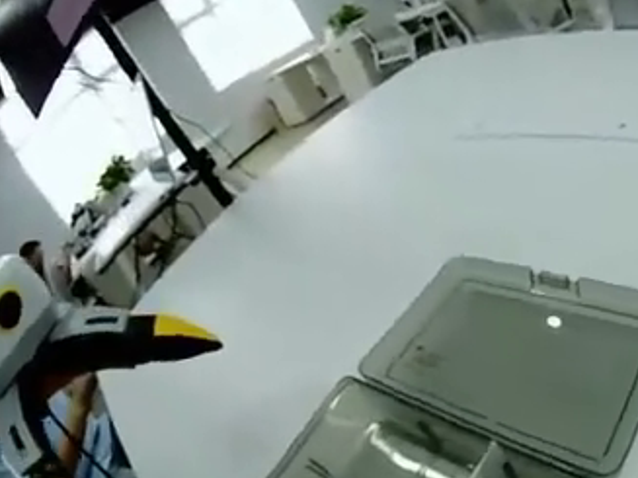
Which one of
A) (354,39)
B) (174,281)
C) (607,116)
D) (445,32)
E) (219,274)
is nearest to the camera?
(607,116)

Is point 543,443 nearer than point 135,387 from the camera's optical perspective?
Yes

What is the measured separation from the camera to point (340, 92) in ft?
15.518

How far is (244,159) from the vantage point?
4.971 meters

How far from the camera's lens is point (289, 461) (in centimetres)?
21.1

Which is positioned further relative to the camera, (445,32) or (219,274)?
(445,32)

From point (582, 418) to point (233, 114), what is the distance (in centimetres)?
526.7

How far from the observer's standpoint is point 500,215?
1.156 feet

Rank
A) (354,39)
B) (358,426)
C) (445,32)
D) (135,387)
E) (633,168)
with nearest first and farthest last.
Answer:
(358,426)
(633,168)
(135,387)
(445,32)
(354,39)

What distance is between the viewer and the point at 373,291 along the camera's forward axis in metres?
0.362

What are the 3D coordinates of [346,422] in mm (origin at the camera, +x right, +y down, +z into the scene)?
(14, 109, 231)

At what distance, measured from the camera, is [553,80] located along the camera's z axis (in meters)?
0.569

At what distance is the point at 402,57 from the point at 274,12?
2695 mm

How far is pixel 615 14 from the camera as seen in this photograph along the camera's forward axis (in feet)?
3.838

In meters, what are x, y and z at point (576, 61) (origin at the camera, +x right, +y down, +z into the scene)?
(0.433, -0.360, 0.608)

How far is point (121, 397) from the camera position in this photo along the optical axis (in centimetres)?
50.6

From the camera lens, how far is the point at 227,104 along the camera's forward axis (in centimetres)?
495.1

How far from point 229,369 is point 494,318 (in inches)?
10.61

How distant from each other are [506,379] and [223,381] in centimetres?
28.3

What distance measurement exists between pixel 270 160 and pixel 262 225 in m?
3.614

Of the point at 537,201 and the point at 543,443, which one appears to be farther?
the point at 537,201

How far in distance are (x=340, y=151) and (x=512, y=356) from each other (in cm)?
57.9

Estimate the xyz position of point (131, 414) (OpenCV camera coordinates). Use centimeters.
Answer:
(-25.0, 19.9, 45.4)
